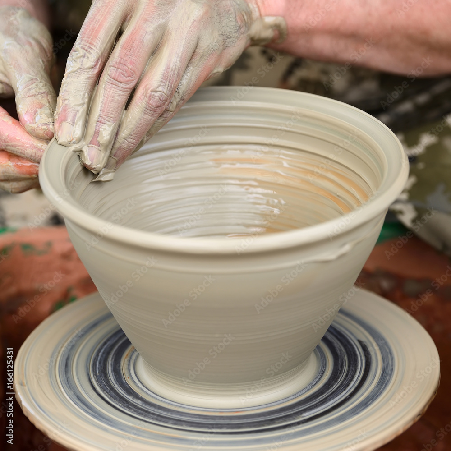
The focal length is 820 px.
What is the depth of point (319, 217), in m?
0.576
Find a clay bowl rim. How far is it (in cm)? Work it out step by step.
Location: (228, 243)
Edges: (52, 202), (407, 178)
Size in the image = √((407 − 52)² + (202 − 178)²) = 356 px
Actual size ≈ 19.4 cm
Distance from the camera = focal length × actual size ÷ size in the image = 820 × 19.4 ÷ 356 = 44.7 cm
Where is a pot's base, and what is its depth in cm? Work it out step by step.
Location: (231, 391)
Edges: (131, 382), (310, 383)
Size in the image = √((310 − 131)² + (383 − 382)²) = 179 px
Actual size ≈ 11.5 cm
Distance from the camera = focal length × actual size ÷ size in the image = 820 × 11.5 ÷ 179 = 52.7 cm
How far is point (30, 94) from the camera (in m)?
0.564
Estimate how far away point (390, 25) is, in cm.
64.8
